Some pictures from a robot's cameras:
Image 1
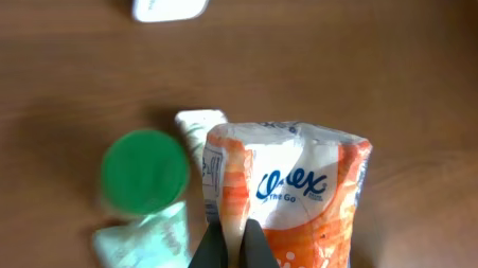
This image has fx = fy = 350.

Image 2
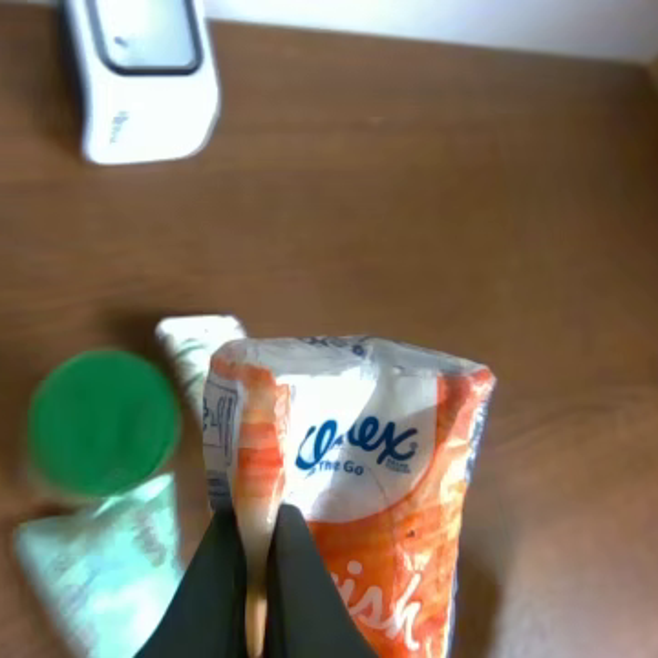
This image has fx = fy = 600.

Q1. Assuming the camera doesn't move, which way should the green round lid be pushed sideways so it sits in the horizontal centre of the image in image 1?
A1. right

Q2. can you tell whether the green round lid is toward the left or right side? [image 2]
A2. left

